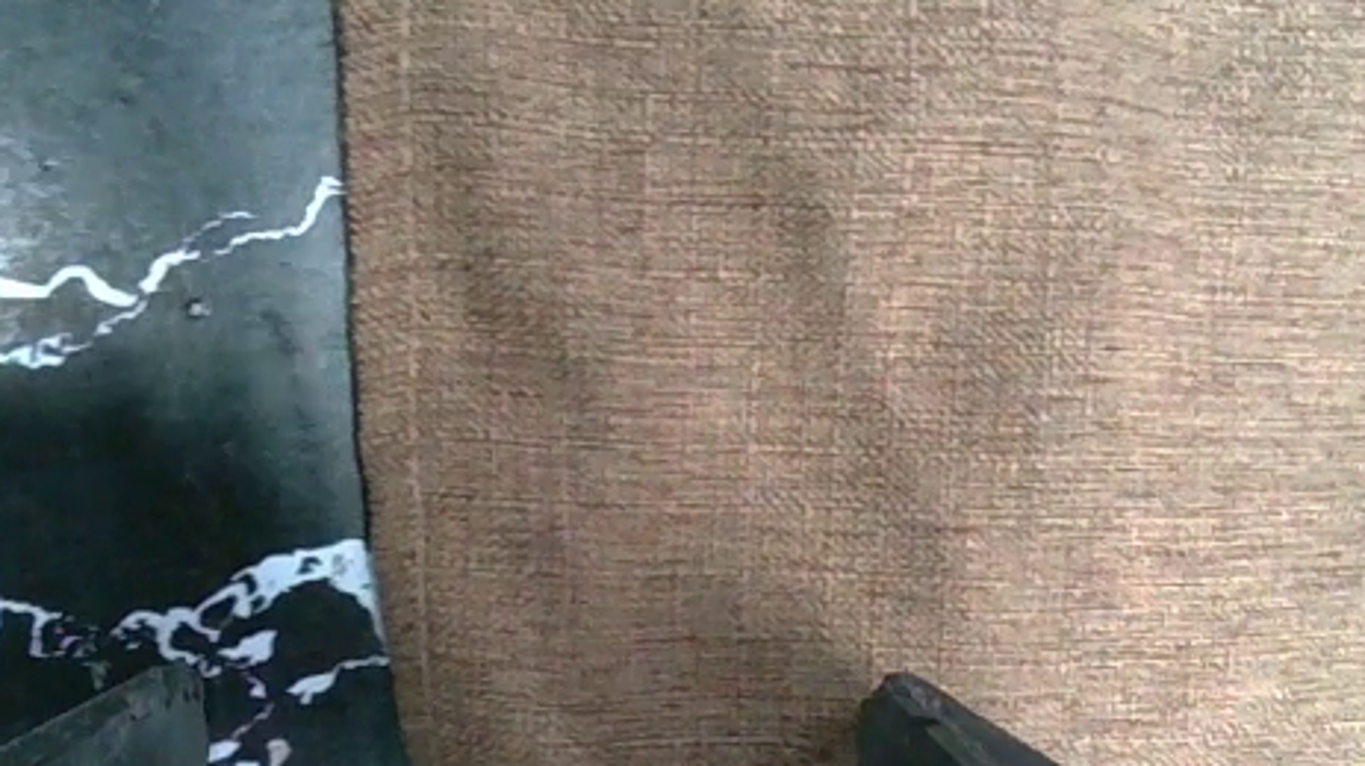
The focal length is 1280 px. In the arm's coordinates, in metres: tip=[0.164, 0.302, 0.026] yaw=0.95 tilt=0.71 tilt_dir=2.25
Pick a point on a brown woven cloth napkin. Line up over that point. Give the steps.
Brown woven cloth napkin: at (1095, 296)
Where the gripper would land: (511, 680)
Gap right in the picture ≈ 0.073 m
Gap up in the picture ≈ 0.046 m
Picture right, in the arm's axes = (cos(yaw), sin(yaw)) = (cos(0.95), sin(0.95)) = (0.582, 0.813)
Picture up, in the arm's axes = (-sin(yaw), cos(yaw)) = (-0.813, 0.582)
Move = gap right * picture right + gap up * picture up = 0.073 * (0.582, 0.813) + 0.046 * (-0.813, 0.582) = (0.005, 0.086) m
Goal = tip + move = (0.164, 0.302) + (0.005, 0.086) = (0.169, 0.388) m
Distance to move = sqrt(0.005^2 + 0.086^2) = 0.086 m
Lined up to begin with (within 0.02 m)? 0.086 >= 0.02, so no
